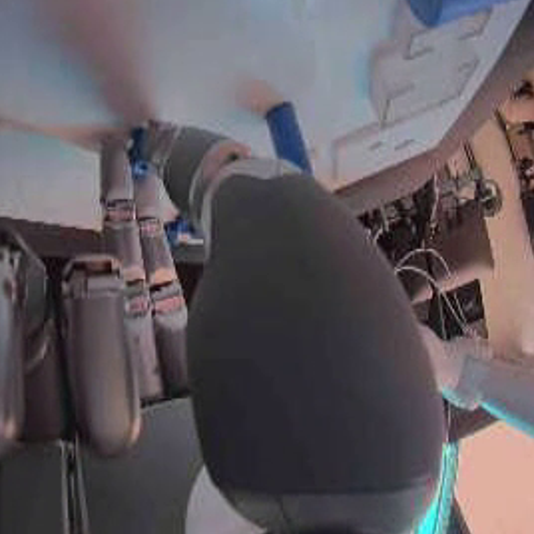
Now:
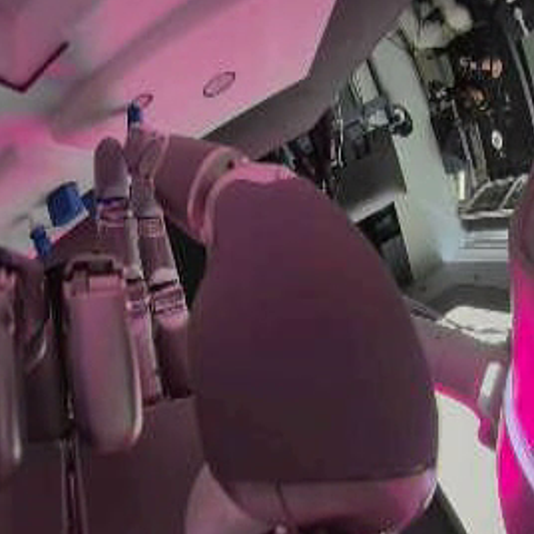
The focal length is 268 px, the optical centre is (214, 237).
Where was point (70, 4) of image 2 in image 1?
[411, 107]
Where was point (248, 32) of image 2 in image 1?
[425, 121]
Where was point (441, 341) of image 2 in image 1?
[517, 379]
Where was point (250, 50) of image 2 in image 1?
[421, 130]
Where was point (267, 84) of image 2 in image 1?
[416, 150]
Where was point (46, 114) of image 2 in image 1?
[345, 138]
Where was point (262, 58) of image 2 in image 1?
[422, 134]
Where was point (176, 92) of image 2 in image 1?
[386, 145]
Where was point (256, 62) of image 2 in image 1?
[419, 136]
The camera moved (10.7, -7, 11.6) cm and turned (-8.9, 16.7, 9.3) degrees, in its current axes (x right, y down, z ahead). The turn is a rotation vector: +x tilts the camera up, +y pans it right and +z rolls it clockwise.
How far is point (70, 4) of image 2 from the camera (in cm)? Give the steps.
In image 1: (411, 107)
Lens distortion: too large to triangulate
Estimated depth ~ 4.8 cm
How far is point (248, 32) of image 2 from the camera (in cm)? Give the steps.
In image 1: (425, 121)
Lens distortion: too large to triangulate
Estimated depth ~ 12.6 cm
